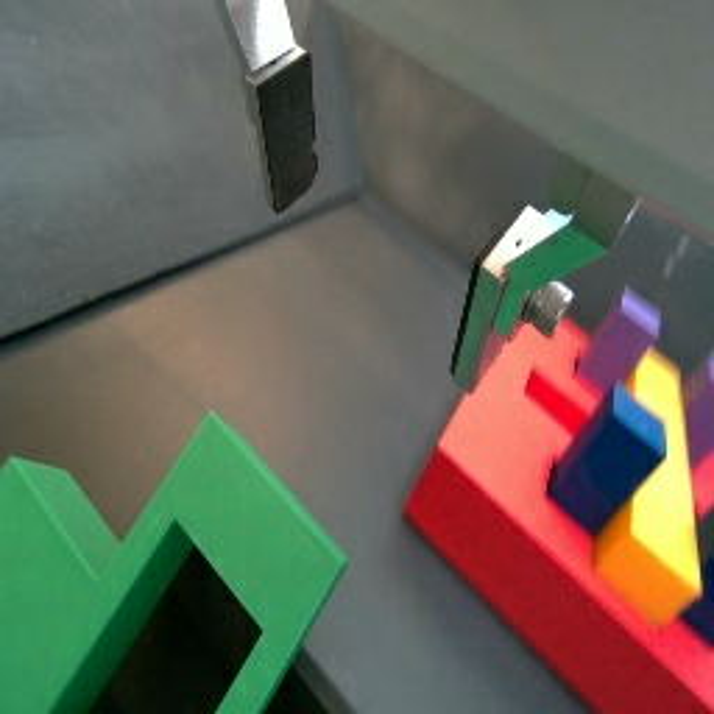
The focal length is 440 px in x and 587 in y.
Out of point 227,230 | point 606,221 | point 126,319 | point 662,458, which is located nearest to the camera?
point 606,221

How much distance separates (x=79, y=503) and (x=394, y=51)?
489 millimetres

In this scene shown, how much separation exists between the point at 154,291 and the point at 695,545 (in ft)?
1.185

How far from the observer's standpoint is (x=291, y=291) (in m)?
0.384

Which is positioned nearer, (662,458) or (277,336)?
(662,458)

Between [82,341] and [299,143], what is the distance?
0.197 m

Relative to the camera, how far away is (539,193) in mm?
471

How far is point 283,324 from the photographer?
35.3cm

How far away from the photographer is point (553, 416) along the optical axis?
13.64 inches

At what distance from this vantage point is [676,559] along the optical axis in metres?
0.220

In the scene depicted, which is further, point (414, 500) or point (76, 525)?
point (414, 500)

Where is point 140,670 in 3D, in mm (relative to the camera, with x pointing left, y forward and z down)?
(86, 178, 98)

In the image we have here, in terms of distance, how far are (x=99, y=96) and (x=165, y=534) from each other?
0.262 meters

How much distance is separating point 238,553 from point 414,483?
182 millimetres

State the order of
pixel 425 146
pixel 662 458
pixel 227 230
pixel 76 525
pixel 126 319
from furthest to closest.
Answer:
1. pixel 425 146
2. pixel 227 230
3. pixel 126 319
4. pixel 662 458
5. pixel 76 525

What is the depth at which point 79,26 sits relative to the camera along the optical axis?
294 mm

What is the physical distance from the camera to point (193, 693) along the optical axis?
7.10 inches

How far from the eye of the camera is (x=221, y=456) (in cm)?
15.0

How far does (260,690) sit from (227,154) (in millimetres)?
338

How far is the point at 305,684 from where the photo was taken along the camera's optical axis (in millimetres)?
158

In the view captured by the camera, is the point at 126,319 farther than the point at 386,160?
No

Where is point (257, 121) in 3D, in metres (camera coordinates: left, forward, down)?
(0.030, 0.141, -0.058)

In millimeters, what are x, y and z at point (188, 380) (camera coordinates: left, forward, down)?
(106, 285, 12)
